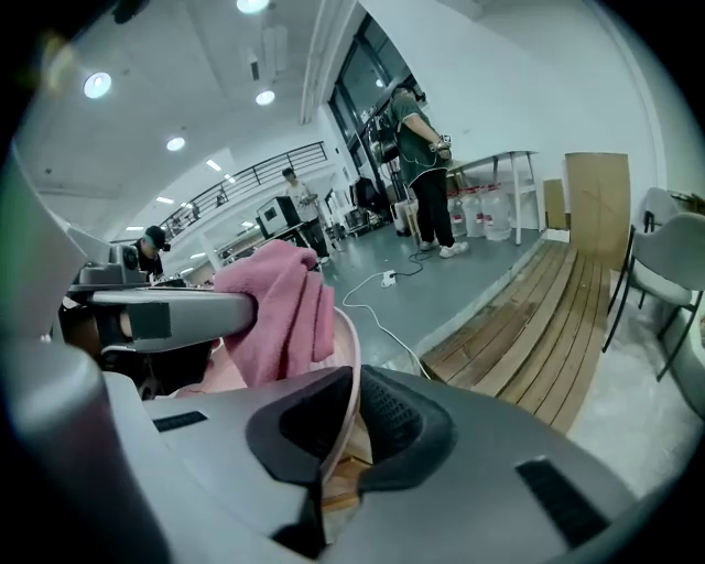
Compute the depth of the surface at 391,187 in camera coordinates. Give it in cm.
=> about 367.0 cm
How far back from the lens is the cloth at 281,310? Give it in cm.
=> about 11.0 cm
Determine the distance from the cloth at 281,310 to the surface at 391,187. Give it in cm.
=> about 437.2 cm
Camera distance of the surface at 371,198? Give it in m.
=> about 3.957 m
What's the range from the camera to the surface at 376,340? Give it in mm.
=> about 847 mm
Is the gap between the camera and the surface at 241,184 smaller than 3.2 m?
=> no
